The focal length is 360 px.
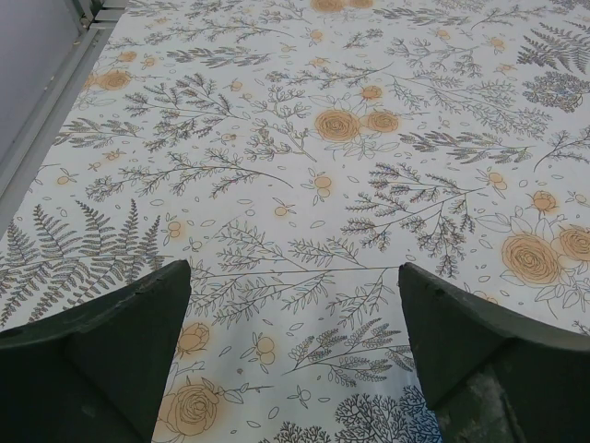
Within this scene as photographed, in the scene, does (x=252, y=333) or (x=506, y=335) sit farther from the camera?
(x=252, y=333)

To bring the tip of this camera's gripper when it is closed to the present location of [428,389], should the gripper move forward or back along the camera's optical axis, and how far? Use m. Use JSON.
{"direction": "back", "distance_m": 0.033}

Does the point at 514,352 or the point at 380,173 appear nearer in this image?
the point at 514,352

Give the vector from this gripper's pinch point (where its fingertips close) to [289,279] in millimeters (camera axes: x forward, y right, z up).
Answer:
(92, -3, -17)

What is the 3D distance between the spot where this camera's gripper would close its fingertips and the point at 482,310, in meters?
0.076

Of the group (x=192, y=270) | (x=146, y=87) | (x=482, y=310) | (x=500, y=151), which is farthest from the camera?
(x=146, y=87)

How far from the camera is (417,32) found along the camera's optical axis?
15.49 inches

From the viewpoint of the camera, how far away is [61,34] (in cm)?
41.8

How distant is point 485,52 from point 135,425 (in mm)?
439

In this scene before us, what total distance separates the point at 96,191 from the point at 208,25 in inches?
9.41

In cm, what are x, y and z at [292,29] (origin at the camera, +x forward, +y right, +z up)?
(39.5, -0.4, 21.6)

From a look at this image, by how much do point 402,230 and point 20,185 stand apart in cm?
30.0

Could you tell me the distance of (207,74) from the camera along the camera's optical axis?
354 mm

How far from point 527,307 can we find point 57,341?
0.256 meters

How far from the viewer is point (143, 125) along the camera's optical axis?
0.317 meters

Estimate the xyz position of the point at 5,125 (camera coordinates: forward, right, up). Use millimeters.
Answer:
(337, -275, 94)

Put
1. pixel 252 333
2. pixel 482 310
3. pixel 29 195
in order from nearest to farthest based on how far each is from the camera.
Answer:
pixel 482 310 → pixel 252 333 → pixel 29 195

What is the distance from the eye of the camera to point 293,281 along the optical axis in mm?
240

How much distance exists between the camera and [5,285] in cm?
23.8

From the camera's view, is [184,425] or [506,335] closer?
[506,335]

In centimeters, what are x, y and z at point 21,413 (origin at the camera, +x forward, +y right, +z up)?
(6.1, -4.7, -3.2)

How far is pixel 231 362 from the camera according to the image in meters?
0.213

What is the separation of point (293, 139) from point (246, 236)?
101mm

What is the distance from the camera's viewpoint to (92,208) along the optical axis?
27.1cm

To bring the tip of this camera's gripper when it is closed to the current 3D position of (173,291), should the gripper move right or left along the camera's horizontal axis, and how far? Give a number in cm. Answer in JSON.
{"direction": "left", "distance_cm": 4.3}

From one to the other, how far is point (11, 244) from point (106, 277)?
0.080 m

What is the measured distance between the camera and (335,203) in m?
0.273
